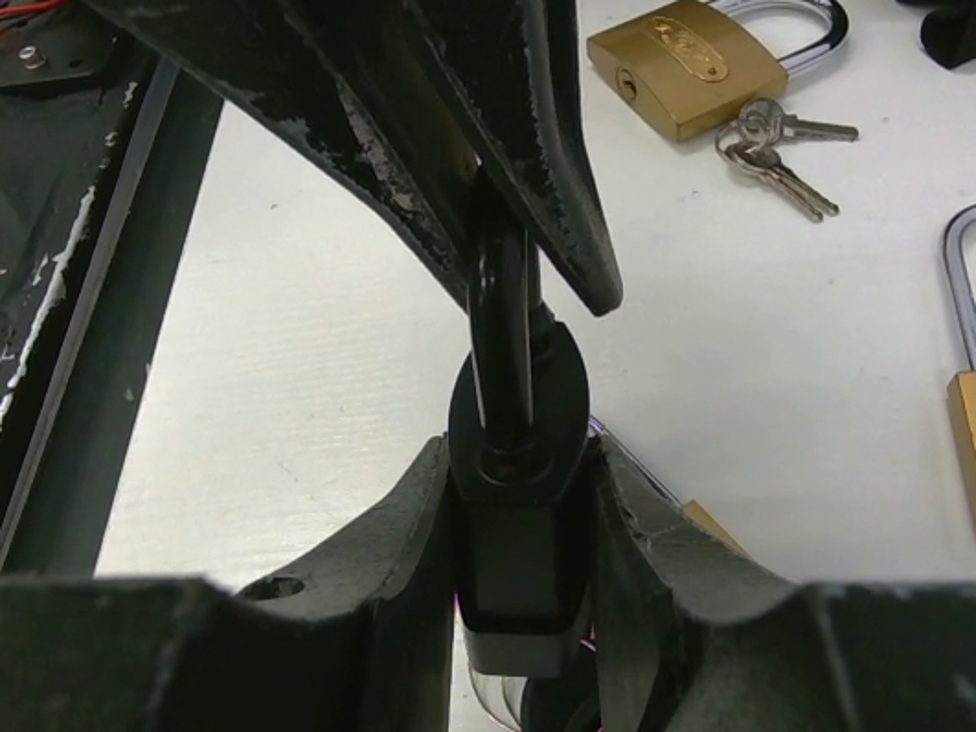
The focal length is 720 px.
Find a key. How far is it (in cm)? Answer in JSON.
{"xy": [760, 162], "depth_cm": 25.4}
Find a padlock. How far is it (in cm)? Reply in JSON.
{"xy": [686, 63], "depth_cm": 27.1}
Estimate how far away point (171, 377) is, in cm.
23.6
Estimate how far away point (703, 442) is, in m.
0.203
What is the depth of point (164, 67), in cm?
34.1
